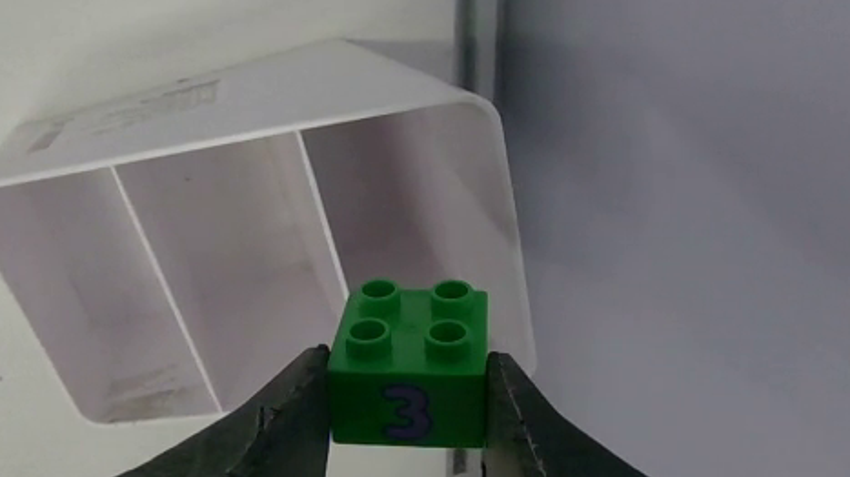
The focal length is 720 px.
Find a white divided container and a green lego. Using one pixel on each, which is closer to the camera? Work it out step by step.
White divided container: at (263, 215), depth: about 30.8 cm
Green lego: at (408, 361), depth: about 13.4 cm
Depths: 13.4 < 30.8
Answer: green lego
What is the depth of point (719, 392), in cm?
25.1
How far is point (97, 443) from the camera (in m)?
0.331
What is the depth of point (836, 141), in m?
0.191
